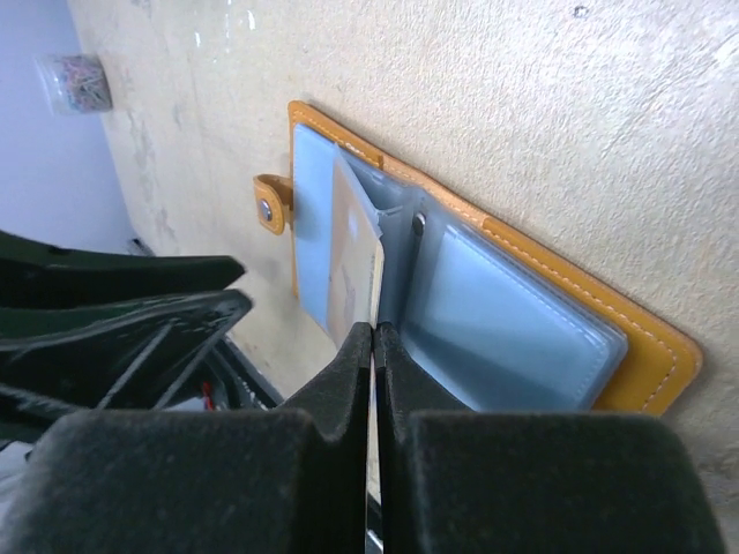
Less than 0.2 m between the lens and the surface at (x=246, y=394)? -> No
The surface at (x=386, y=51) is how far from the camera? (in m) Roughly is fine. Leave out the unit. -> 0.14
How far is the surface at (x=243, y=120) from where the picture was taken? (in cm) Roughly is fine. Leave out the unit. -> 23
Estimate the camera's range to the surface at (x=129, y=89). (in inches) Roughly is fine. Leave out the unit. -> 16
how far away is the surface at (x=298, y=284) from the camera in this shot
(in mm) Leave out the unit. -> 219
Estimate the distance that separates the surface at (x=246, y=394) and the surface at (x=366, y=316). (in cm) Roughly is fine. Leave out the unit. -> 27
